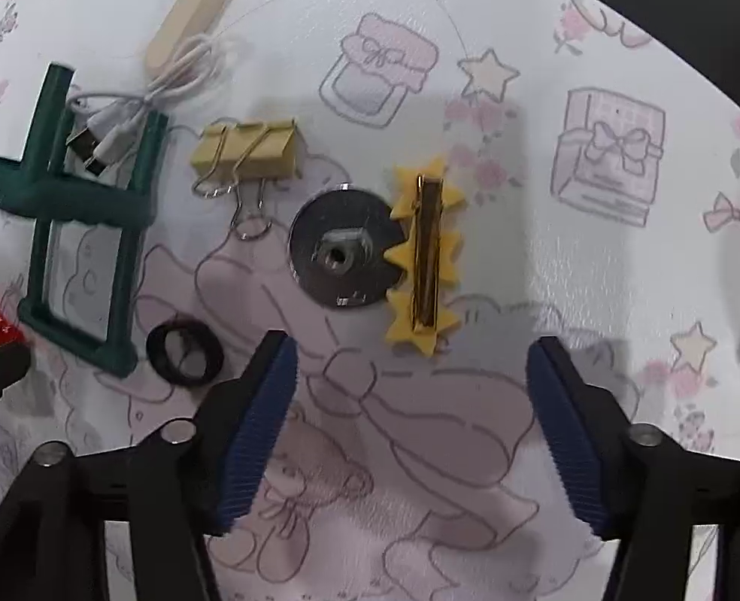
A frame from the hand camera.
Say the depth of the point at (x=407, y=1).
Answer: roughly 130 mm
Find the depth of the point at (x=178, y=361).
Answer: roughly 155 mm
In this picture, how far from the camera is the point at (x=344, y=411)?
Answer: roughly 149 mm
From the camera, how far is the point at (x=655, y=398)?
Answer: roughly 132 mm
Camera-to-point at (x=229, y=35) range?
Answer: roughly 141 mm
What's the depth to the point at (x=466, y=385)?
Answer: roughly 141 mm
